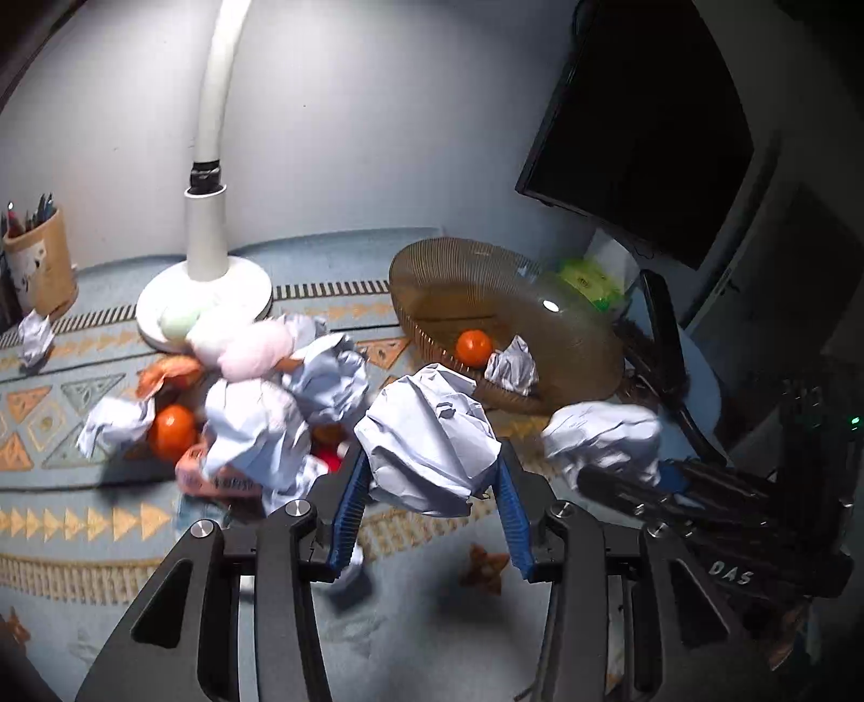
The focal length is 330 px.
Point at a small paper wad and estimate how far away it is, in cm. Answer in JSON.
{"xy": [513, 368], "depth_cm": 30.2}
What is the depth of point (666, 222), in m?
0.542
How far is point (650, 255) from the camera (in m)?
0.825
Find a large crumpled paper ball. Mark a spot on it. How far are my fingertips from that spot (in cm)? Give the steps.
Where the fingertips would meet: at (427, 447), depth ≈ 13.1 cm
Large crumpled paper ball: at (430, 449), depth ≈ 10.9 cm
Forward = object depth − fingertip depth = 10.9 − 13.1 = -2.2 cm
Right of the fingertips ≈ 0.1 cm
Down from the fingertips ≈ -0.5 cm
Total distance = √(forward² + right² + down²) = √((-2.2)² + 0.1² + (-0.5)²) = 2.3 cm
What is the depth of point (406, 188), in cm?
42.3
